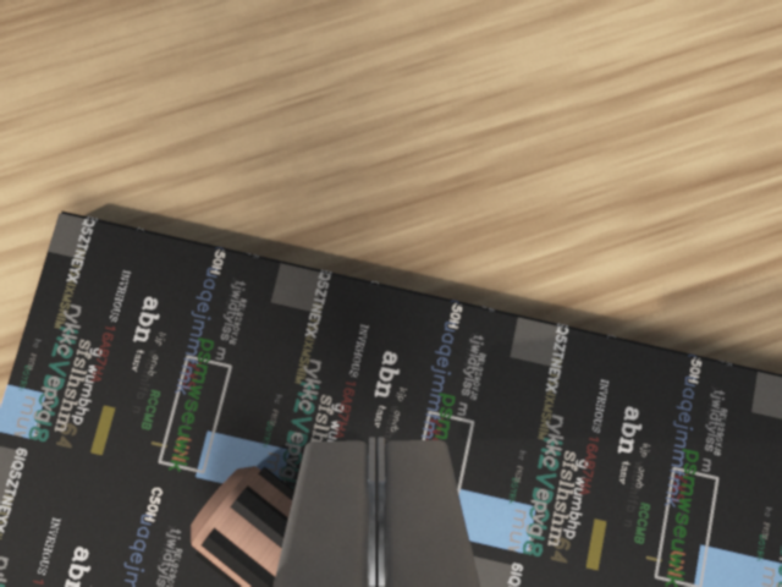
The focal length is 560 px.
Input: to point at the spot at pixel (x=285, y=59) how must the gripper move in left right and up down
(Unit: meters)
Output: left 0.028, then up 0.096
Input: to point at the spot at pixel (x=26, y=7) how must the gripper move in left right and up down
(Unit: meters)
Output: left 0.110, then up 0.112
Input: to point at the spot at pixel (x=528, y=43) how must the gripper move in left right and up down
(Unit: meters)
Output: right 0.049, then up 0.101
